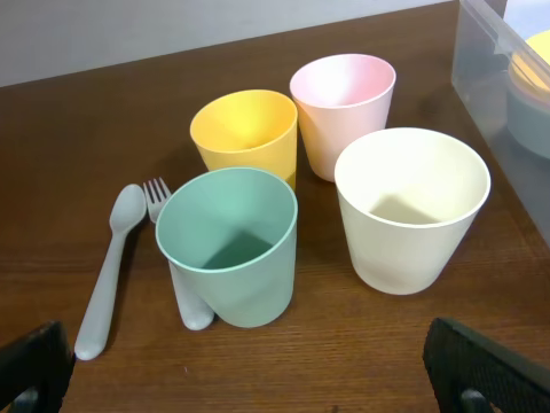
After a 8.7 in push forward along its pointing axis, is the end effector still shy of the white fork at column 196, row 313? no
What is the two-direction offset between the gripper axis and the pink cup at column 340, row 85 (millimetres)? 74 mm to the right, then 27 mm up
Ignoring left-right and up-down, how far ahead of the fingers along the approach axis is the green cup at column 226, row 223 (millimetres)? 150 mm
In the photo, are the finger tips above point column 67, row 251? no
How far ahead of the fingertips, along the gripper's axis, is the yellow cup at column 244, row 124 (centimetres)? 22.7 cm
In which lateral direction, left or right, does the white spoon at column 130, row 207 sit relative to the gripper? left
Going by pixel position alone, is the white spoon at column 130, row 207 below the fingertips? no
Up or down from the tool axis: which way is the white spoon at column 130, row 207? down
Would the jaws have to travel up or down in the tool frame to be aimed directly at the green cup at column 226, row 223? down
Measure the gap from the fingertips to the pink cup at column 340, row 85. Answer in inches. 10.4 in
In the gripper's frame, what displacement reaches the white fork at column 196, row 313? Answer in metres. 0.037 m to the left, then 0.103 m down, then 0.124 m forward
